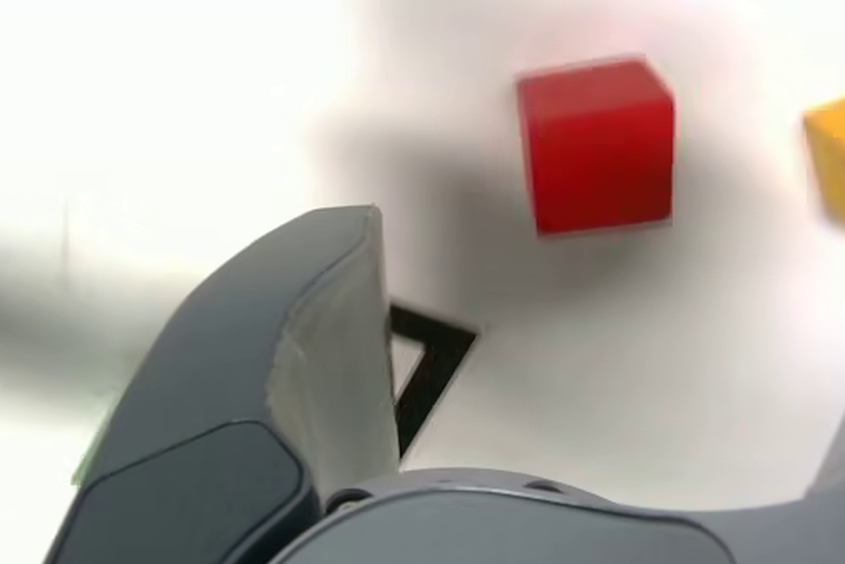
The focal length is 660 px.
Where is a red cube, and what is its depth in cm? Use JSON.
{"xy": [599, 119], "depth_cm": 17.9}
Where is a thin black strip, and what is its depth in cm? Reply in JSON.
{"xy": [447, 342], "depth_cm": 27.9}
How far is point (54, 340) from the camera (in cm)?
30.2
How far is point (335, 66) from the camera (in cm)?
21.9
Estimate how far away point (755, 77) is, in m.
0.207
